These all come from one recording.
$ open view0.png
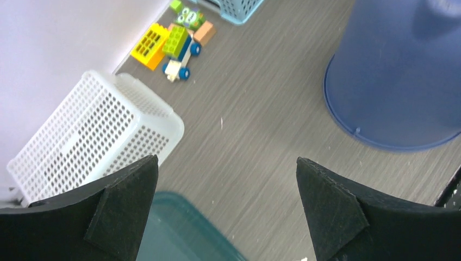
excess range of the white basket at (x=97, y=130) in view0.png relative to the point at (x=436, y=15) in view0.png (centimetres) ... 27.4
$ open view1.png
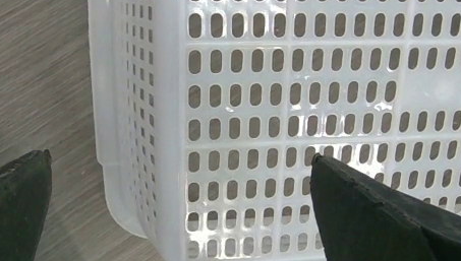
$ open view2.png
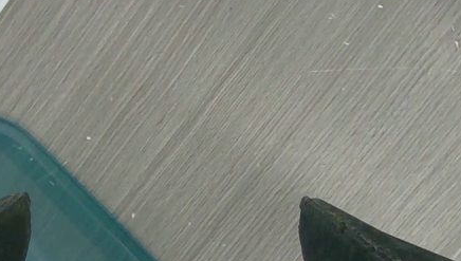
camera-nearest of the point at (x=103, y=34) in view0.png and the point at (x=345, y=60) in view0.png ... point at (x=345, y=60) in view0.png
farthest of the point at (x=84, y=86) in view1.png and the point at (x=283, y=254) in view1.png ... point at (x=84, y=86) in view1.png
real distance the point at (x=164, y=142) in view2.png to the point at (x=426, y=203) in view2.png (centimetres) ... 18.9
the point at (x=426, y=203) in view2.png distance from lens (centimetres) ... 32.4
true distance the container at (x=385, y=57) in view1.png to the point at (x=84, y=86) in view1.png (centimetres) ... 21.0
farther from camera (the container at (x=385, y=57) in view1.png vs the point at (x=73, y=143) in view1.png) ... point at (x=73, y=143) in view1.png
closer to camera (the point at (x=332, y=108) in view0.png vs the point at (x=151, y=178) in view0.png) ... point at (x=151, y=178) in view0.png
